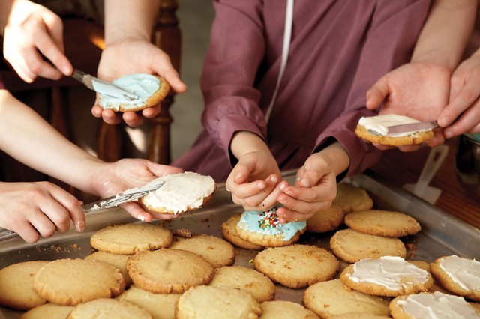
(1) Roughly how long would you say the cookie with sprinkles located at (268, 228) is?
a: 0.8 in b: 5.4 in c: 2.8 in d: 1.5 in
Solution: c
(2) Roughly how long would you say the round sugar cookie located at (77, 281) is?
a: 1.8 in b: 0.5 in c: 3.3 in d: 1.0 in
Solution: c
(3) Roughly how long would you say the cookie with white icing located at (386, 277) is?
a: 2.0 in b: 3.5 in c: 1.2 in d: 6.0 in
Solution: b
